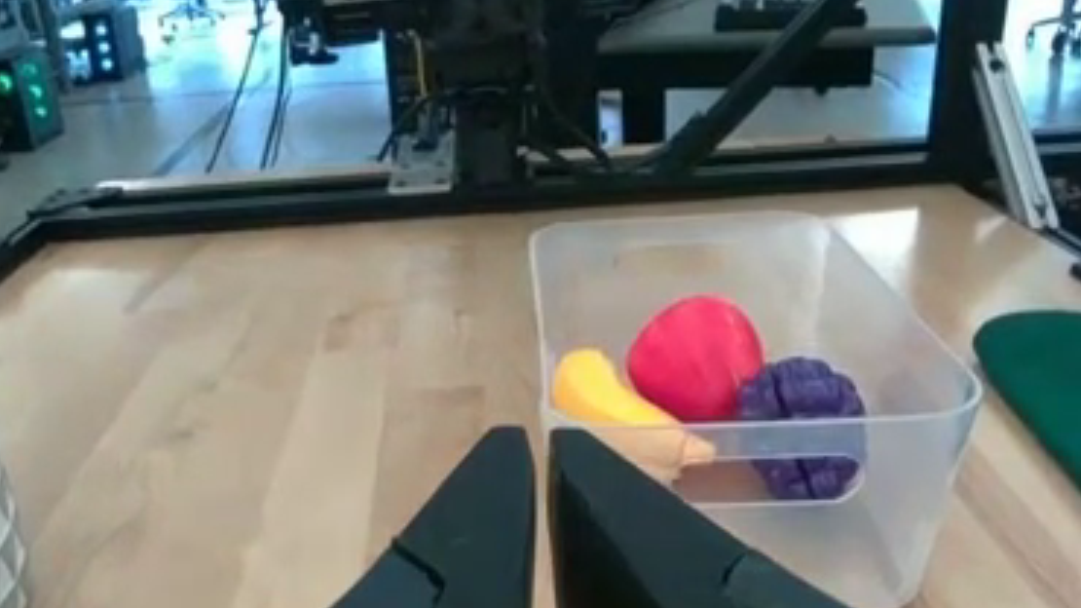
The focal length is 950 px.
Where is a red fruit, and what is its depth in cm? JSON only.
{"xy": [693, 358], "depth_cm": 41.1}
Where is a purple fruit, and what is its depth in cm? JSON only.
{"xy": [804, 390], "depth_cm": 37.0}
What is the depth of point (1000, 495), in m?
0.381
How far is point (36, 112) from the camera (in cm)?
426.7
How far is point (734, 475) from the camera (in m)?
0.320
